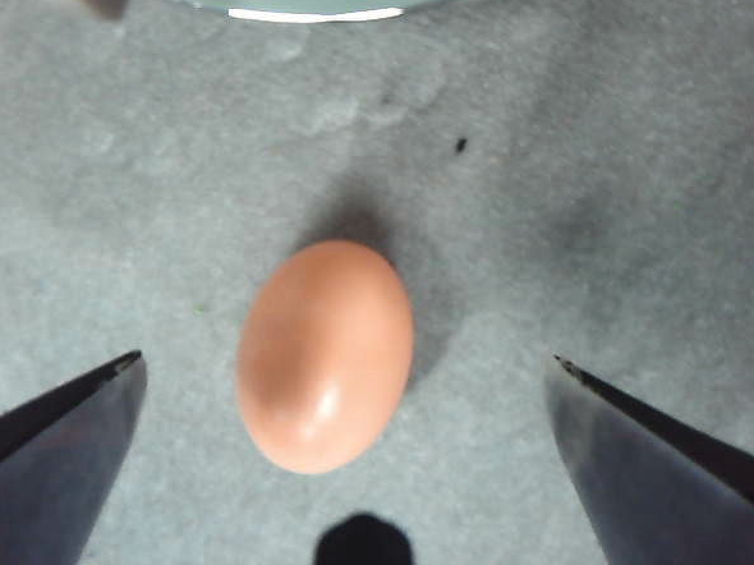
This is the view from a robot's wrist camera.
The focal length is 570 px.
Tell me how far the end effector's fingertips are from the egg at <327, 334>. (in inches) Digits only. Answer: 0.5
